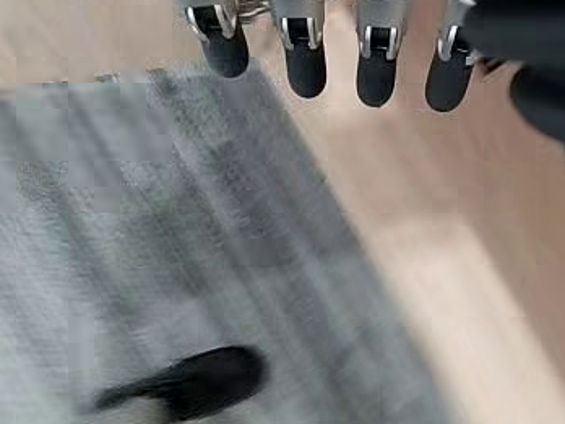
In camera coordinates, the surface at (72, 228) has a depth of 57cm.
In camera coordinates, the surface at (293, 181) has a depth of 61cm.
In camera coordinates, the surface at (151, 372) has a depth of 57cm.
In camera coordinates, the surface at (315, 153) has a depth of 59cm.
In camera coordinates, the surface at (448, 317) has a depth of 56cm.
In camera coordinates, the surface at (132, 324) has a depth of 57cm.
